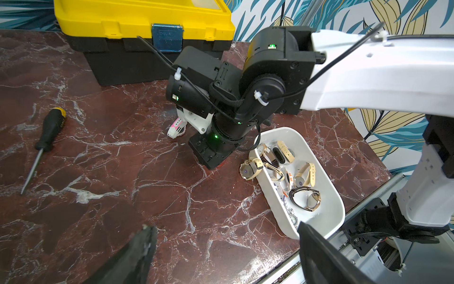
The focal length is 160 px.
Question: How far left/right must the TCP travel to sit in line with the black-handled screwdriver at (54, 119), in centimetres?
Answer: The sideways correction needed to align the end effector with the black-handled screwdriver at (54, 119) is 33.8 cm to the left.

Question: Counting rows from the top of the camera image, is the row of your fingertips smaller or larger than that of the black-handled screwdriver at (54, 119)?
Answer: The row number is larger for the fingertips.

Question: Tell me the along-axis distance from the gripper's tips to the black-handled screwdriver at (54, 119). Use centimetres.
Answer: Measured along the approach axis, the fingertips are short of the black-handled screwdriver at (54, 119) by 23.4 cm.

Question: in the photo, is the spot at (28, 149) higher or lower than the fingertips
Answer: In the photo, the spot at (28, 149) appears higher than the fingertips.

